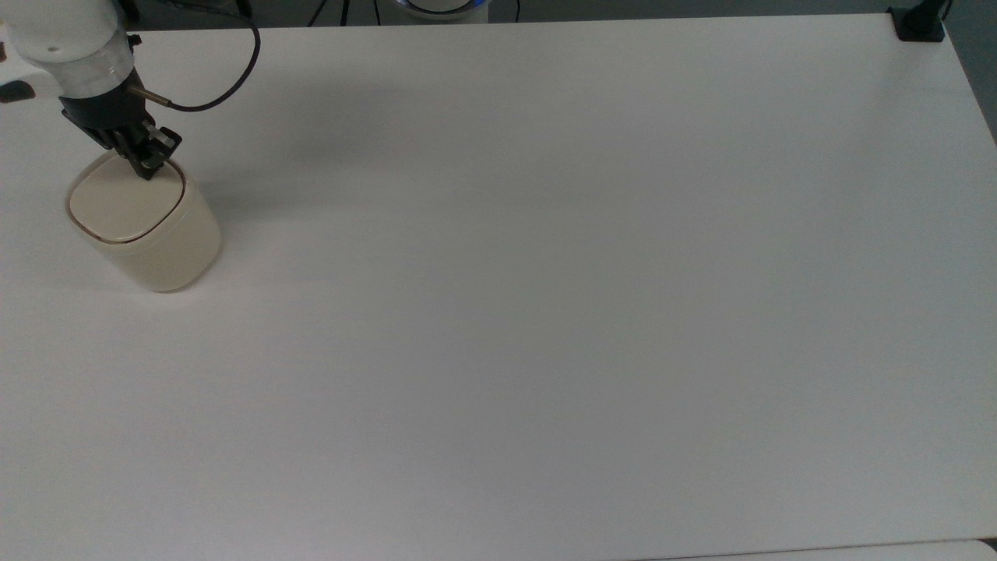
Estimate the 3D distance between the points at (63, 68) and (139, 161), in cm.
18.2
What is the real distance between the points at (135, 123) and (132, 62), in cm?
7.2
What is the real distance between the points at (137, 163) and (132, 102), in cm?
11.7
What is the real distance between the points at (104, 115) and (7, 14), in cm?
13.5
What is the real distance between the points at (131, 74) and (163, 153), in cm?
8.9
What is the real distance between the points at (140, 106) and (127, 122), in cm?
2.1
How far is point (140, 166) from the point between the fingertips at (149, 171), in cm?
3.1
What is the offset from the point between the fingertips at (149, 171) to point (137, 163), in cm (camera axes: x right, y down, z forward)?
0.5, -0.3, -3.6
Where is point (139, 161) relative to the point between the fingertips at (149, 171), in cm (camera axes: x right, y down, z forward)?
1.2, -0.3, -4.5
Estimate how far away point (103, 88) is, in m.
0.624
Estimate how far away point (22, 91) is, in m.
0.604
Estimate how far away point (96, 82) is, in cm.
61.6
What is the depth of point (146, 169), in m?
0.787
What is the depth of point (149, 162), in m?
0.754
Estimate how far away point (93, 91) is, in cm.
62.1
